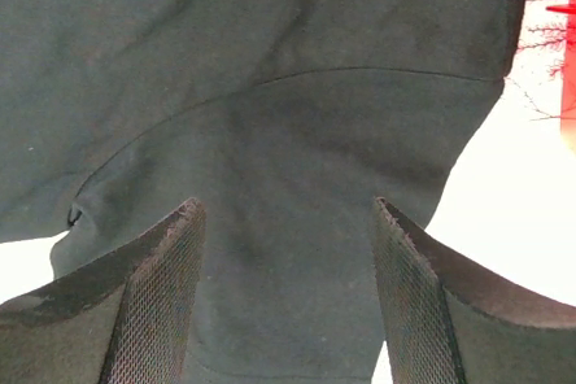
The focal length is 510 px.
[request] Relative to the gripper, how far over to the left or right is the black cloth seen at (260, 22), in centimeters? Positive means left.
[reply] +1.2
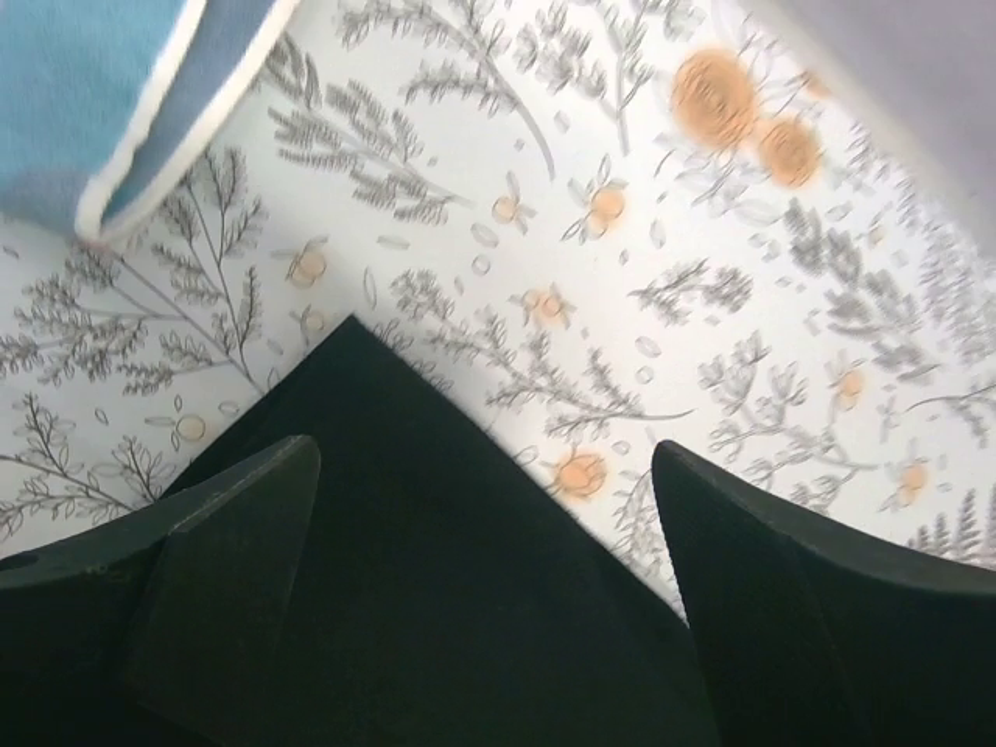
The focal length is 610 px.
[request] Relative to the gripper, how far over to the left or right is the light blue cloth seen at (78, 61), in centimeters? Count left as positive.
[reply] +12.0
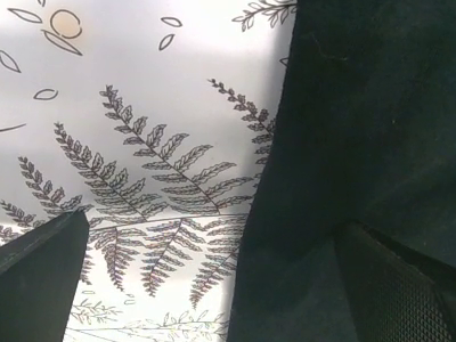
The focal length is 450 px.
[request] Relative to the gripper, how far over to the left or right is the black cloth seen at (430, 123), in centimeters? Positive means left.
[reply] -6.1
